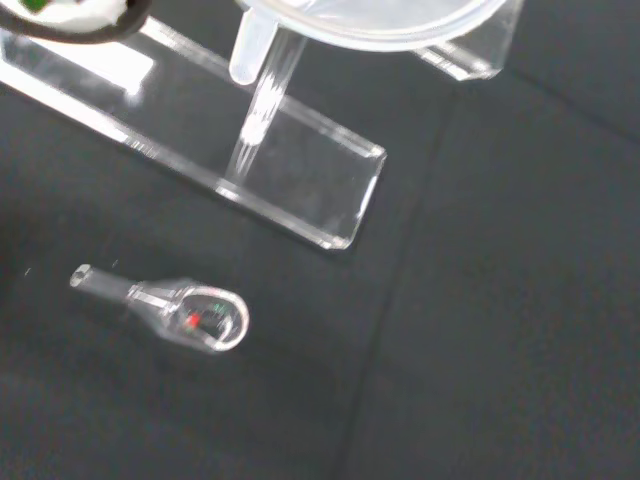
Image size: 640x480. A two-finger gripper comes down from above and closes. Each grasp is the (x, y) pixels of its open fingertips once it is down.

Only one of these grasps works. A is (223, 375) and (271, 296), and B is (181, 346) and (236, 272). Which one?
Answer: B

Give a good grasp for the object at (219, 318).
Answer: [[194, 334], [225, 283]]

